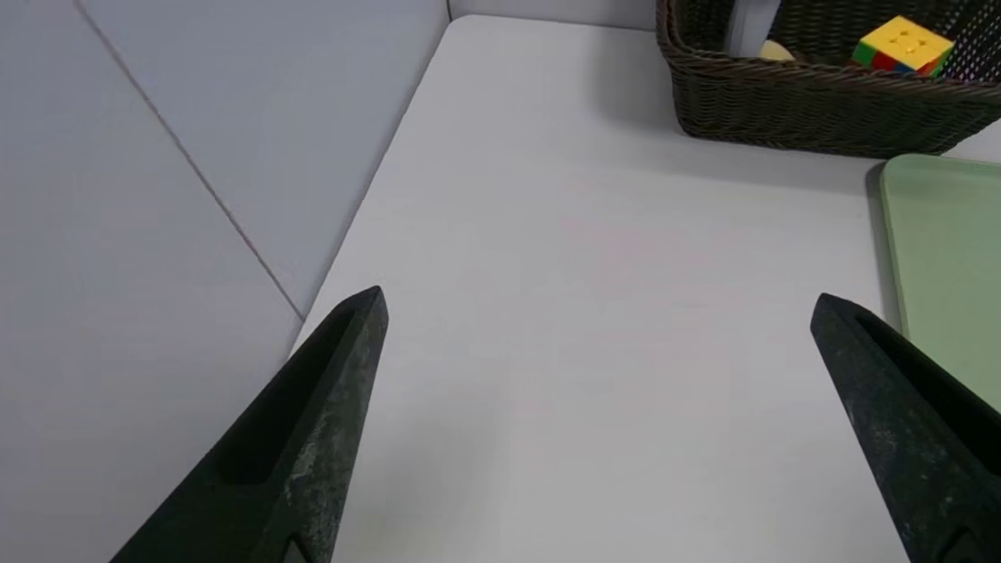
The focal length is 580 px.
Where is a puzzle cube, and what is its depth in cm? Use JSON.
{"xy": [900, 47], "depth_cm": 47.1}
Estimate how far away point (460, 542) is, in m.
0.334
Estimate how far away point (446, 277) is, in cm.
43.7
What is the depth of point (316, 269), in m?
0.430
